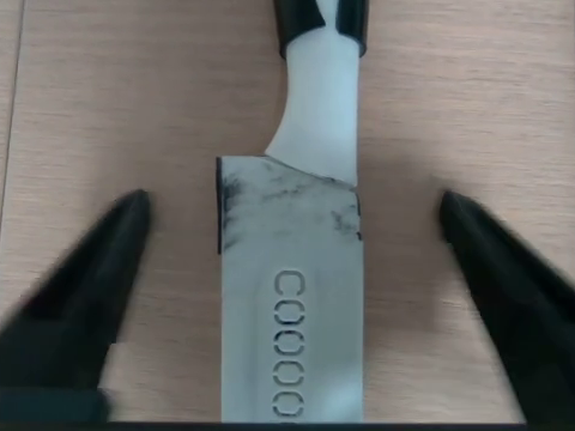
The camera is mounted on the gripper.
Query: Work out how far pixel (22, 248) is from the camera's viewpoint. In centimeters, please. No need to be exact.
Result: approximately 12 centimeters
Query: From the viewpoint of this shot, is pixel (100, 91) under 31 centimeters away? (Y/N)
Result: Y
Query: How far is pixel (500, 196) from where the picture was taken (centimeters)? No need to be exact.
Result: approximately 13 centimeters
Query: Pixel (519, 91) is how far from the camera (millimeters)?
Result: approximately 135 millimeters
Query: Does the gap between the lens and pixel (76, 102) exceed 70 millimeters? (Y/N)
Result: Y
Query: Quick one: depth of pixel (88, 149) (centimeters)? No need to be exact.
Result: approximately 13 centimeters
